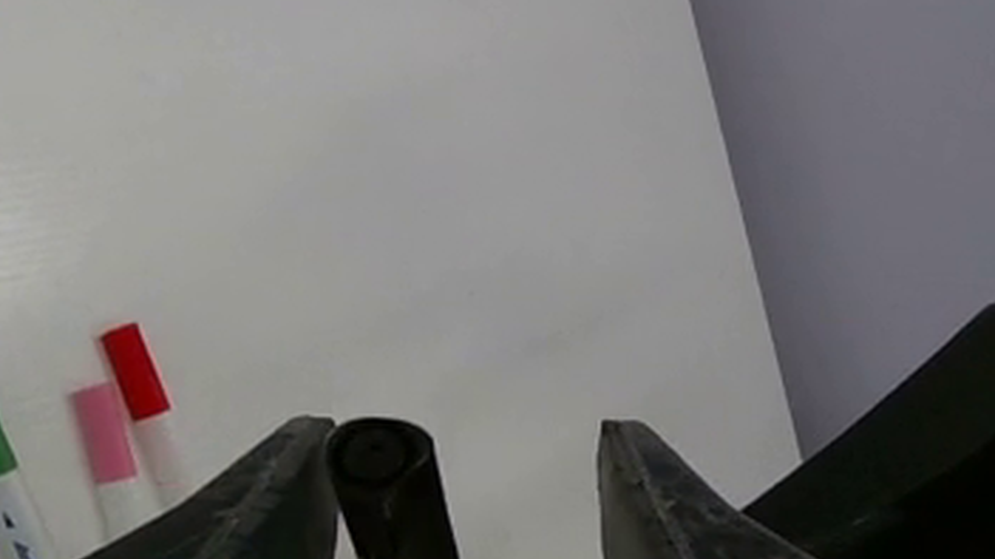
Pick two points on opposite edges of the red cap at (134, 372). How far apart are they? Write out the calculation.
True size ≈ 3.1 cm
Edge pixels: (116, 327), (152, 417)
Size in pixels = √((152 - 116)² + (417 - 327)²) = 97 px
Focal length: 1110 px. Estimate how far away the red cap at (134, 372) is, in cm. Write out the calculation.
Distance = focal length × true size / size in pixels = 1110 × 3.1 / 97 = 35.5 cm
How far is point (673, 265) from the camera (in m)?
0.642
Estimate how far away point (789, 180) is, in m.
0.748
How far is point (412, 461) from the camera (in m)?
0.127
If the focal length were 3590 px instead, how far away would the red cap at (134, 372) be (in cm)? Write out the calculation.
Distance = focal length × true size / size in pixels = 3590 × 3.1 / 97 = 114.7 cm
